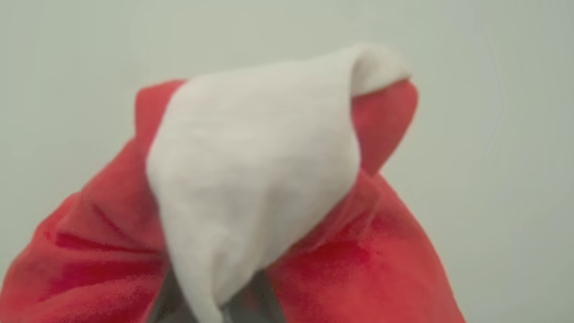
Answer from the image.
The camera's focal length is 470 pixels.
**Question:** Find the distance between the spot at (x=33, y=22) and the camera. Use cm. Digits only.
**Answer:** 54.2

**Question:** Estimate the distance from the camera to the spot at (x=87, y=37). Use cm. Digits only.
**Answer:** 54.3

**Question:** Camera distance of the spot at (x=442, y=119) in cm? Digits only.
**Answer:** 54.4

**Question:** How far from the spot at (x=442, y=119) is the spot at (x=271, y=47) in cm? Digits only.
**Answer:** 20.2

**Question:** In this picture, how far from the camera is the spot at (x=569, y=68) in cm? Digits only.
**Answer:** 53.0

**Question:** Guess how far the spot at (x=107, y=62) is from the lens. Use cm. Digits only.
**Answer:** 54.9

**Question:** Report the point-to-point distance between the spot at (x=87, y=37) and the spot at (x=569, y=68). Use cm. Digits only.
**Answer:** 52.1

